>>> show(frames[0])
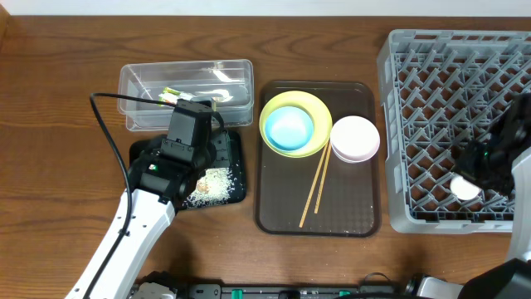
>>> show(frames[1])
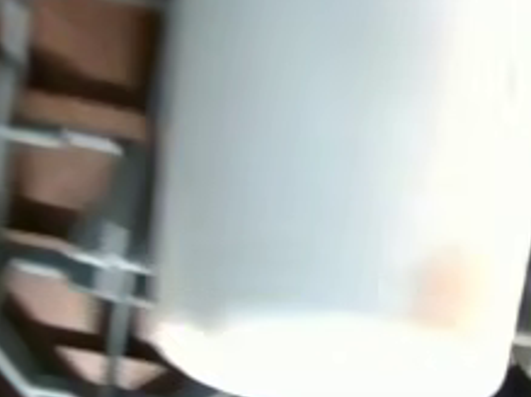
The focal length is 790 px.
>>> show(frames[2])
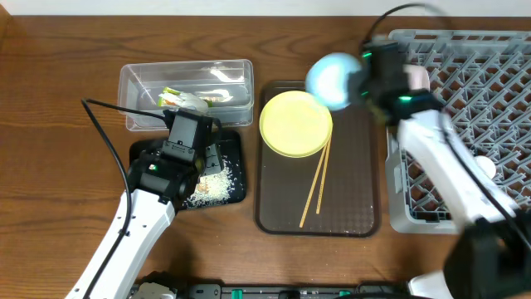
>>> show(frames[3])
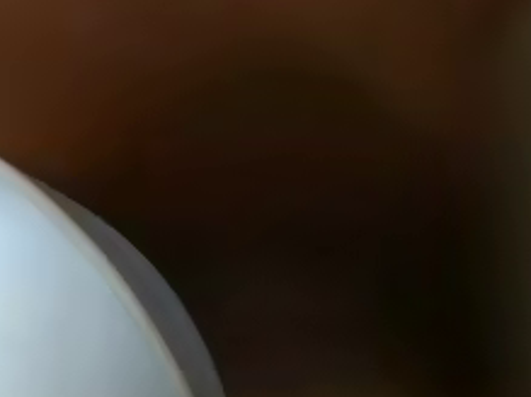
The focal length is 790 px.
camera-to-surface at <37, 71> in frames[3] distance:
32 centimeters
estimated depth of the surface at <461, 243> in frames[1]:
12 centimeters
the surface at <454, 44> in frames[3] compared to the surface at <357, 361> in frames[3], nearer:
the surface at <357, 361> in frames[3]
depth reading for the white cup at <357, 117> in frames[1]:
12 centimeters
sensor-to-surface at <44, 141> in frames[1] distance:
19 centimeters
